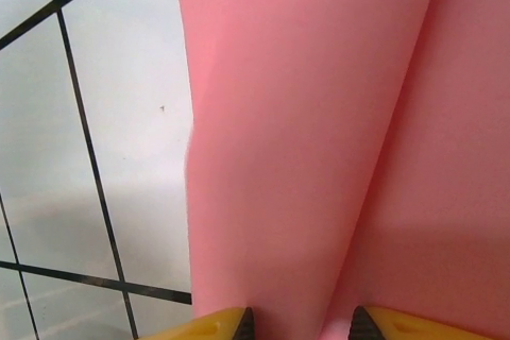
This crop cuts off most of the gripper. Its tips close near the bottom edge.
(1) how far left-right is the pink paper located at column 496, row 231 relative to the hand
A. left by 1.2 inches
B. right by 1.2 inches
Solution: B
(2) wrist view, fingers at the pink paper located at column 496, row 231, up or down?
A. up
B. down
Solution: A
(3) The pink paper located at column 496, row 231 — depth?
A. 2.8 inches
B. 5.1 inches
Solution: A
